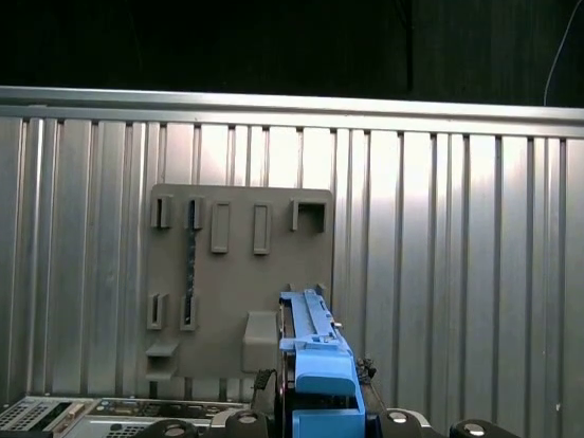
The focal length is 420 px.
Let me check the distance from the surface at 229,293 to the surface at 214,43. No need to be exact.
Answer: 41 inches
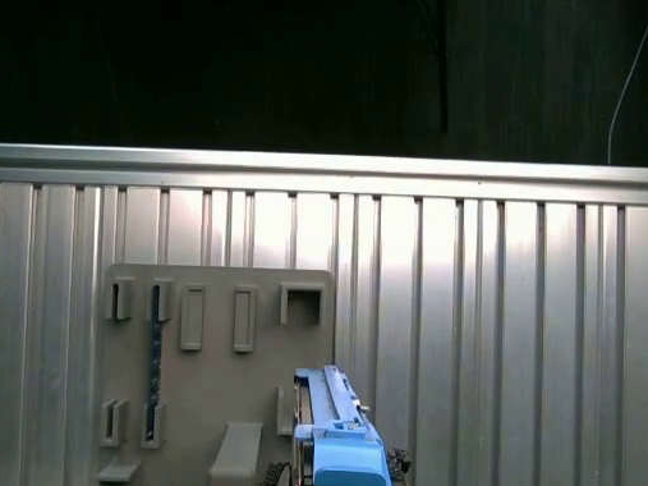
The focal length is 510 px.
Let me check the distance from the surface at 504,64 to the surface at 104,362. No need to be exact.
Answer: 50 inches
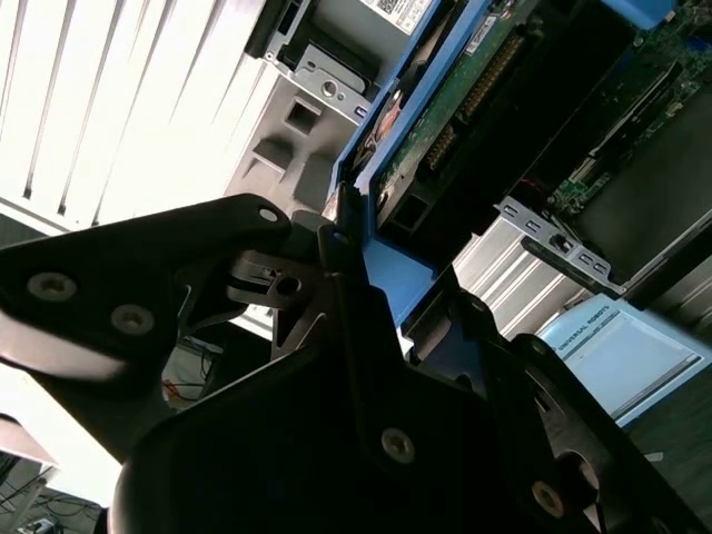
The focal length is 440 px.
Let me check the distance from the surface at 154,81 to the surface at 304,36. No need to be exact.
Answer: 10 inches
